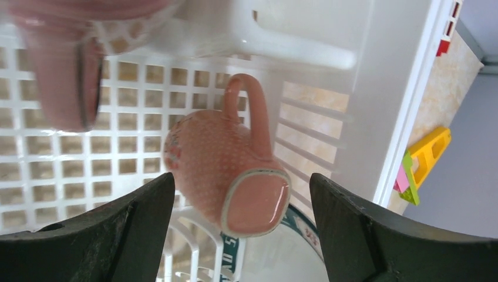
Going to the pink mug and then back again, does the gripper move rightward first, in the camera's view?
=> no
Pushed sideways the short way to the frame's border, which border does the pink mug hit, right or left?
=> left
